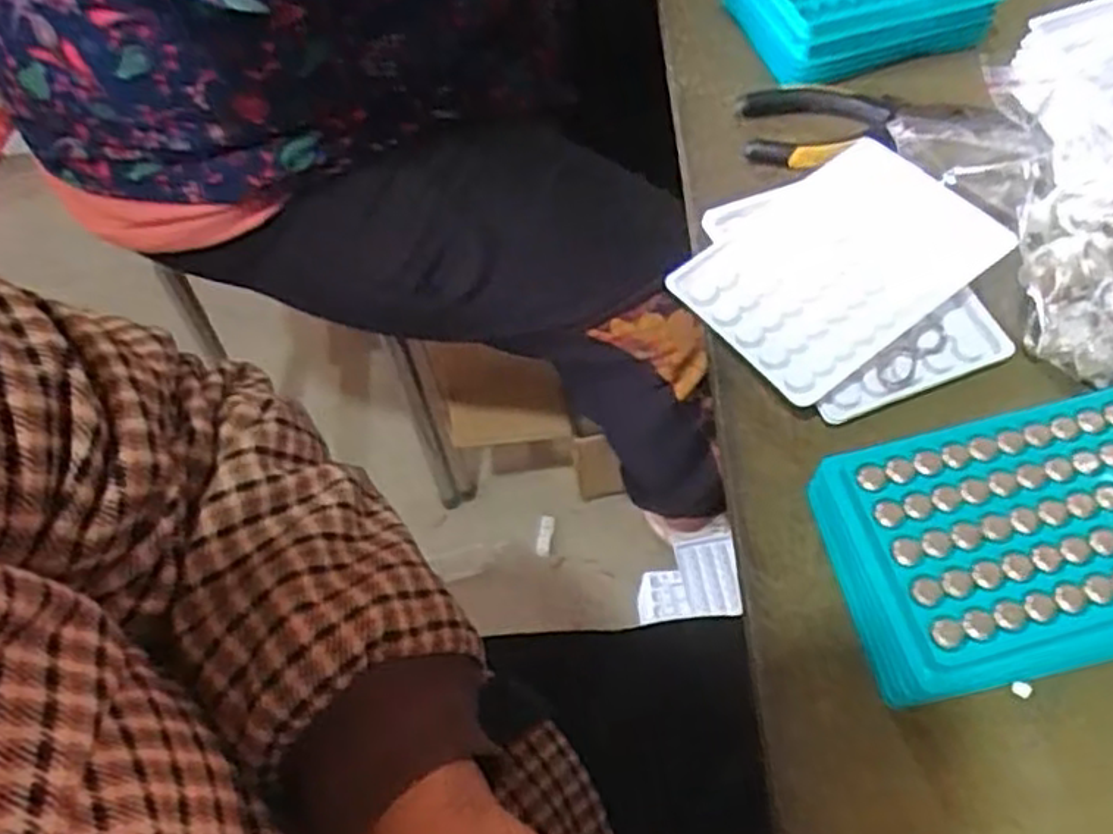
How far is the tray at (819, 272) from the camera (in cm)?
40.3
